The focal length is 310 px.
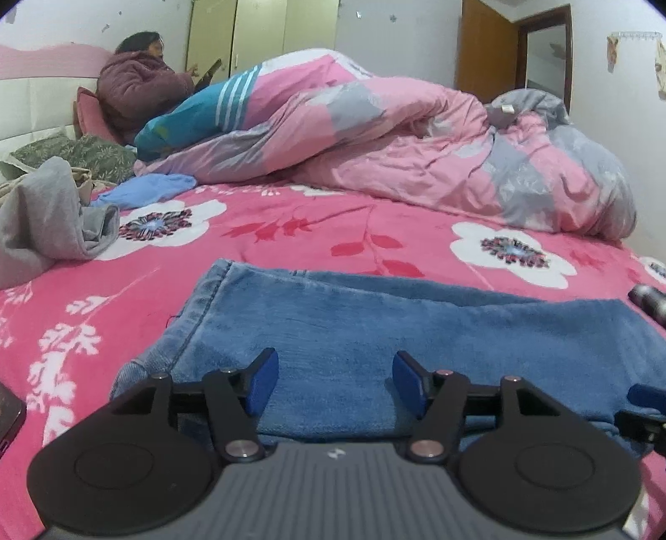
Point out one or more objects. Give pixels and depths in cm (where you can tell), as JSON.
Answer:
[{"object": "pink flowered bedspread", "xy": [290, 232], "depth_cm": 44.9}, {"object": "light blue cloth", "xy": [152, 192], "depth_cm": 55.2}, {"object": "maroon jacket", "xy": [139, 89], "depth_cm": 80.5}, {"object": "grey garment", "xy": [46, 219]}]

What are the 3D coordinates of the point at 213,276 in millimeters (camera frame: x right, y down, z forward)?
(-82, 4, 206)

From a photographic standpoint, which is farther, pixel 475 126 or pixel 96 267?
pixel 475 126

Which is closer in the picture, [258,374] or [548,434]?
[548,434]

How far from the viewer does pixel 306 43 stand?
172.7cm

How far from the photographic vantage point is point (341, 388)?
155mm

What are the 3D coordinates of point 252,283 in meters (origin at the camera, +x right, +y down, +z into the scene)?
(-0.054, 0.009, 0.207)

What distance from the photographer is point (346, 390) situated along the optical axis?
155mm

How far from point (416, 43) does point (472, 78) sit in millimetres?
542

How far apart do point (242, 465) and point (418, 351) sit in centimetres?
15.4

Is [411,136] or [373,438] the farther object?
[411,136]

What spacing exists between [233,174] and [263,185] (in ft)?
0.246

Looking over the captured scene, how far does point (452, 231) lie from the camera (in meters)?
0.514

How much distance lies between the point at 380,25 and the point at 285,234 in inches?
98.76

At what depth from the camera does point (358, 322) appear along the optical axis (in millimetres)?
203

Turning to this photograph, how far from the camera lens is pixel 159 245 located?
0.375 m

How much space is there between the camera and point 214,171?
0.658 m

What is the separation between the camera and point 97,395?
0.146m
